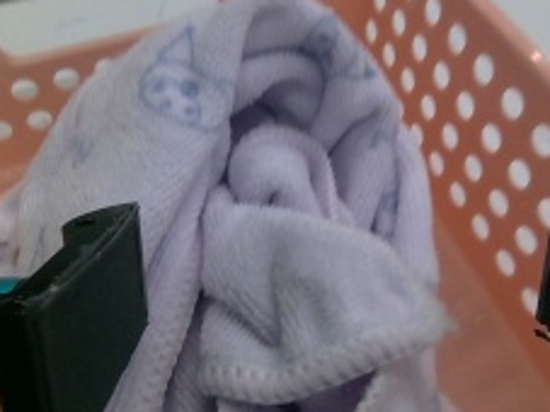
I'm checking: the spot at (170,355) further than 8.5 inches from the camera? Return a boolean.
false
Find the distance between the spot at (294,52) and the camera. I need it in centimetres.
around 13.9 centimetres
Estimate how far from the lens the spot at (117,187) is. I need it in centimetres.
around 10.1 centimetres
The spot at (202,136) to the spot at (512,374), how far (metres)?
around 0.135 metres
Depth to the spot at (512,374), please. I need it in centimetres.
around 17.7 centimetres
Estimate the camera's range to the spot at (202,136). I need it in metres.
around 0.117 metres
